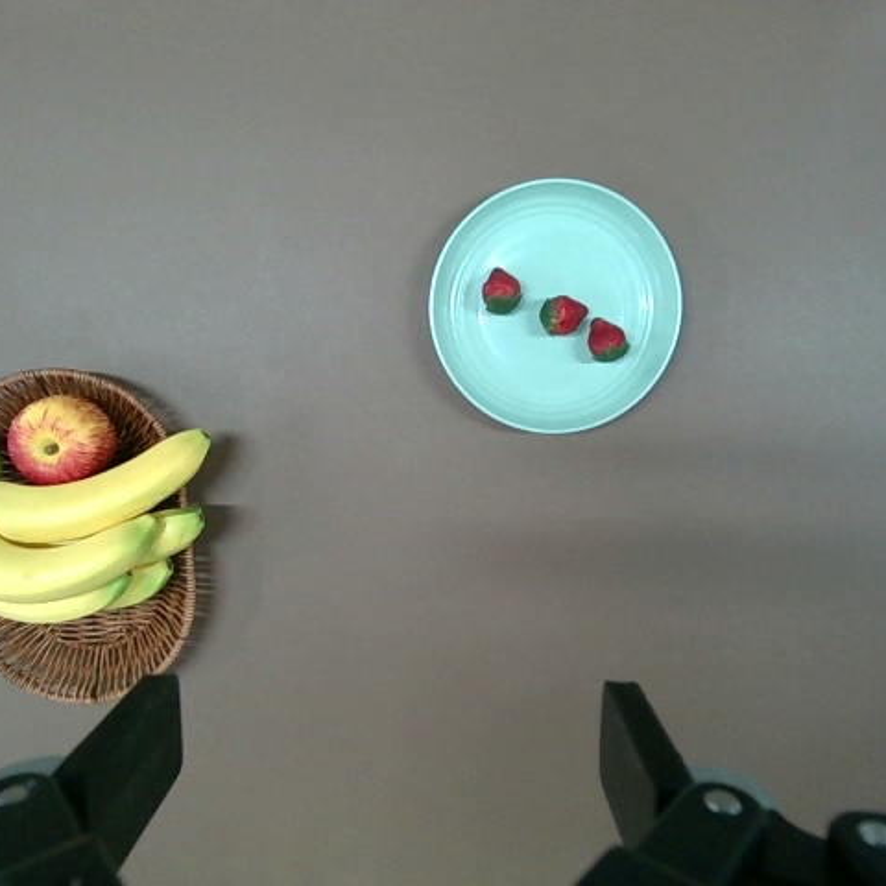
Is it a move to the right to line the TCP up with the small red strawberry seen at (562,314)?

Yep

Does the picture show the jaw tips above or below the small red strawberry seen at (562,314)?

Below

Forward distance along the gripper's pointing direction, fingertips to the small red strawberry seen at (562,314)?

402 mm

